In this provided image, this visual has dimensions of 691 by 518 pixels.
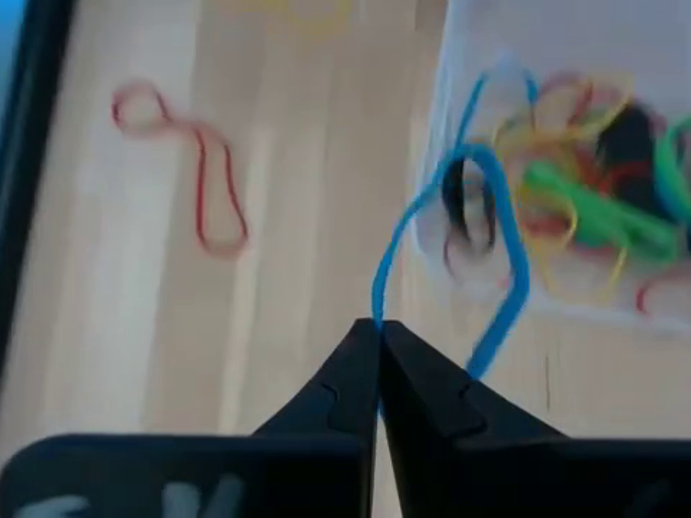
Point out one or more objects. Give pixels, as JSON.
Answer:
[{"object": "blue rubber band", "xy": [451, 236]}]

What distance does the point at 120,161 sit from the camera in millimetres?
292

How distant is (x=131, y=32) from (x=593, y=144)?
0.29 metres

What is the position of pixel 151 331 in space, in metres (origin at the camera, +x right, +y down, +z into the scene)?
(-0.112, 0.042, 0.266)

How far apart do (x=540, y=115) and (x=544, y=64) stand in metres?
0.03

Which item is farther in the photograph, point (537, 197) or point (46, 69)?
point (46, 69)

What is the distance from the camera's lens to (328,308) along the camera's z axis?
0.25 metres

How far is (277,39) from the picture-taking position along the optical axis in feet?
0.94

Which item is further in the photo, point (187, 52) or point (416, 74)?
point (187, 52)

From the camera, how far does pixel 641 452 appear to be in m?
0.03

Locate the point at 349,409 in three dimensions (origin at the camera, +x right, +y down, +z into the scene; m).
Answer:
(0.000, 0.021, 0.065)

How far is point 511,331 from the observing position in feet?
0.75

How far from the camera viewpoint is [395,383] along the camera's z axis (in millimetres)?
87

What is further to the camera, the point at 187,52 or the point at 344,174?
the point at 187,52

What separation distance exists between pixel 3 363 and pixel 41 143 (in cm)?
14.3

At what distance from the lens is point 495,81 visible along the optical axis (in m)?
0.25

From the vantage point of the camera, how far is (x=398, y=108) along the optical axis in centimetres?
26.2

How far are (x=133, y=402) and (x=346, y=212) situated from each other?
0.530ft
